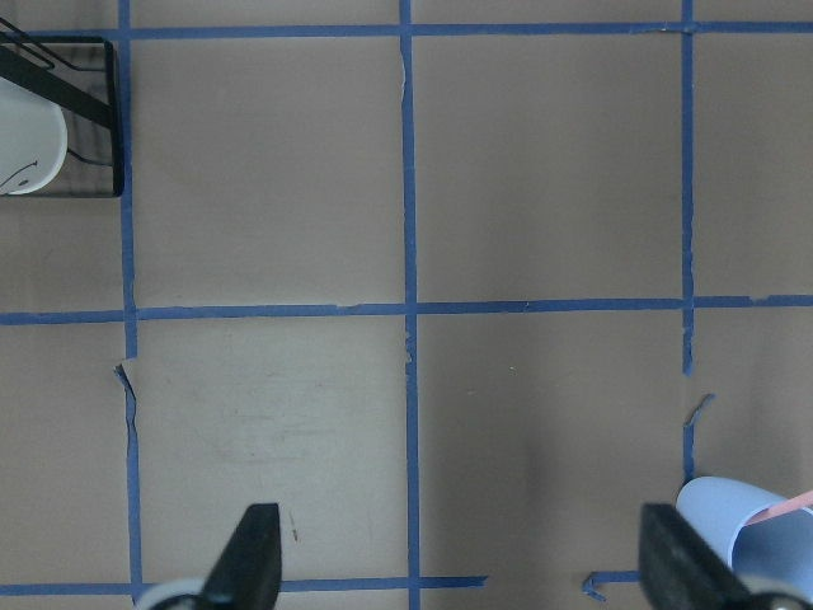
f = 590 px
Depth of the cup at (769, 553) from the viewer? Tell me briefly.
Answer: Maybe 465 millimeters.
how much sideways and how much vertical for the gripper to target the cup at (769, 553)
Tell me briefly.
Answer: 270 millimeters right and 171 millimeters down.
